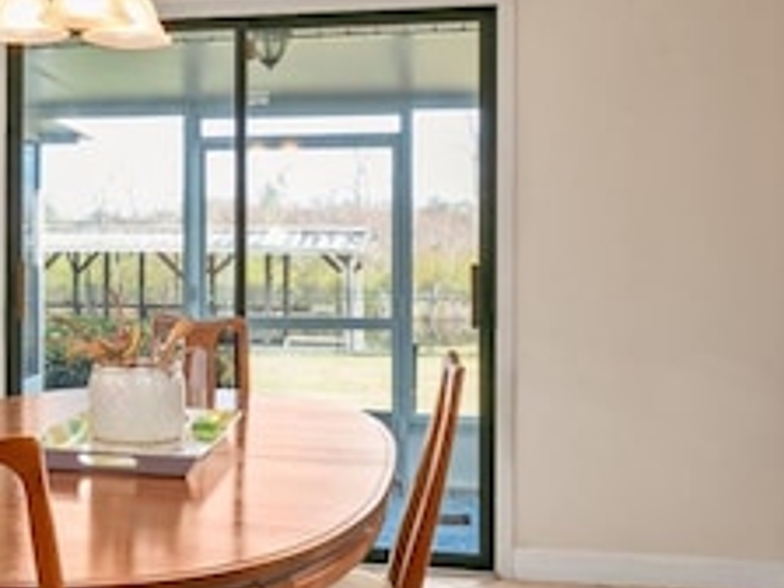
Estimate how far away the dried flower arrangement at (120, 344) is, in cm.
217.6
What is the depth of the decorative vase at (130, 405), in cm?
210.4
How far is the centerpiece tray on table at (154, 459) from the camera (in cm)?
205.1
